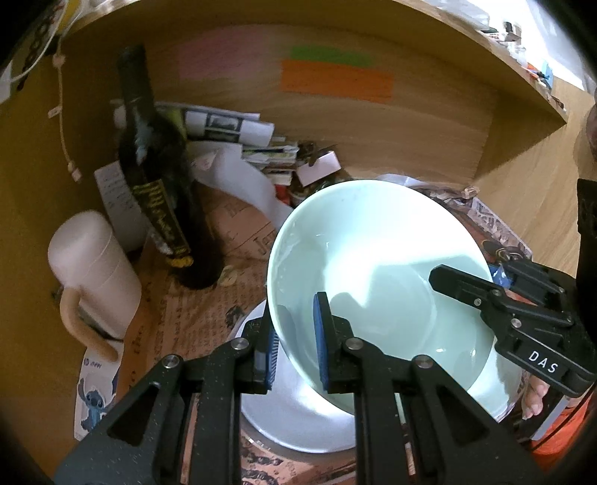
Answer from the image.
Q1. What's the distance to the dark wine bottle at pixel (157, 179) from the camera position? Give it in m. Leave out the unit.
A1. 0.172

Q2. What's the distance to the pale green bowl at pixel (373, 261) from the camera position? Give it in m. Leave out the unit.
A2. 0.161

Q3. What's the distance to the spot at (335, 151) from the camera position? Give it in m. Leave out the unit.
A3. 0.416

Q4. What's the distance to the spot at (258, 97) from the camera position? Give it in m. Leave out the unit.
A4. 0.330

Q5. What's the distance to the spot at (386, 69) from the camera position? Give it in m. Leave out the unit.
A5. 0.305

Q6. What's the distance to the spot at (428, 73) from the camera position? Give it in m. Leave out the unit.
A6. 0.302

